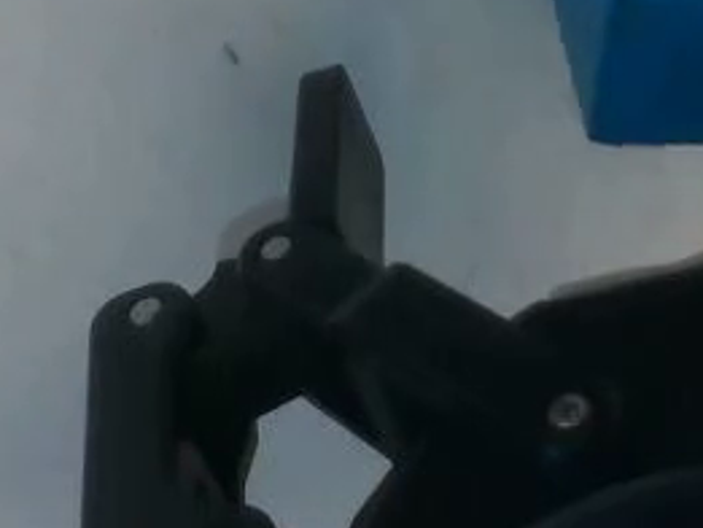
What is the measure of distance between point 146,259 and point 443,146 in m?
0.073

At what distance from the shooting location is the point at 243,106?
32.5 cm

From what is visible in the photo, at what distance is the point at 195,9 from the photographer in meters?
0.308

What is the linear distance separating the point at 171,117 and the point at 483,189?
0.066 meters

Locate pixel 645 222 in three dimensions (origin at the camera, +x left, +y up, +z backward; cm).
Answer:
(-6.2, 0.9, -34.5)

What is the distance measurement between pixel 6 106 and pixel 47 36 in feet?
0.068

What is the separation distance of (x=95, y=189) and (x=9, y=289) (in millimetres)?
39

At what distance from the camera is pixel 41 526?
43.6 centimetres

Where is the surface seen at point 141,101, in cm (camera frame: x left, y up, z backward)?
(4.1, 3.2, -32.5)

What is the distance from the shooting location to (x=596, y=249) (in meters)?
0.351

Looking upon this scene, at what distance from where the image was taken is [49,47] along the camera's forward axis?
31.6 centimetres

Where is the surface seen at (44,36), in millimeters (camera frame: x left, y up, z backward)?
(58, 43, -314)

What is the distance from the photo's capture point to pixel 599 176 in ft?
1.102

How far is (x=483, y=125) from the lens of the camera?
0.326 m

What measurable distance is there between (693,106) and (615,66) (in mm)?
15

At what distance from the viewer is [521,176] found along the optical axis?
1.103 feet

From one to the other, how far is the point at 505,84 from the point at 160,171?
0.074 m

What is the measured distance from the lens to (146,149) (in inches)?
13.16
